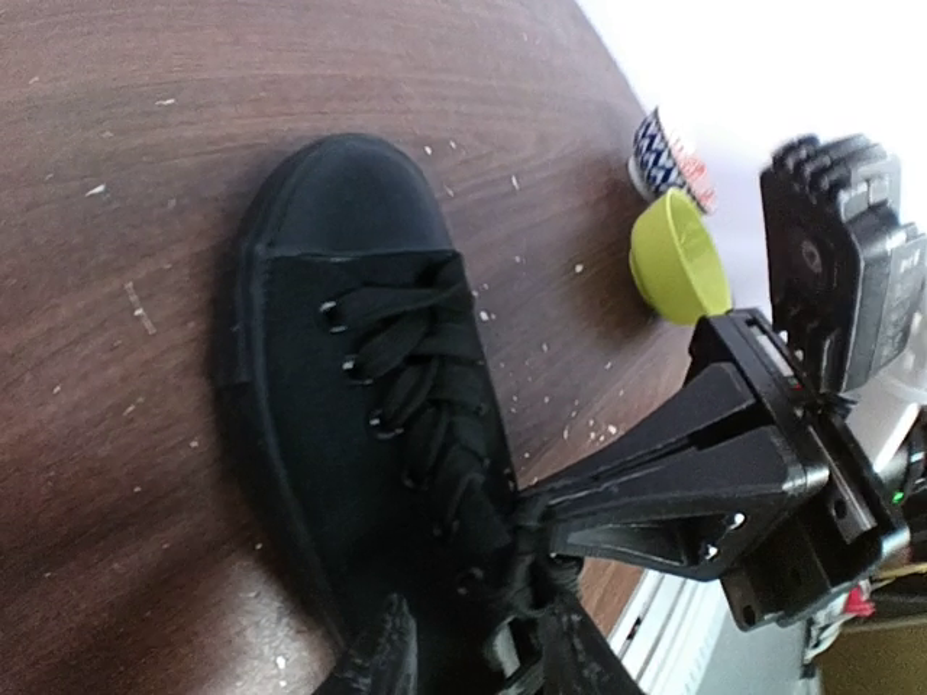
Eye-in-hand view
Is it untrue that the patterned cup is not left of the black shoe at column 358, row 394? no
Splitting the image with a vertical line between the black shoe and the patterned cup, is the black shoe in the left or right part? left
If this scene were split into depth-ordered layers for compositing, would the layer for the patterned cup sit above the layer for the black shoe? no
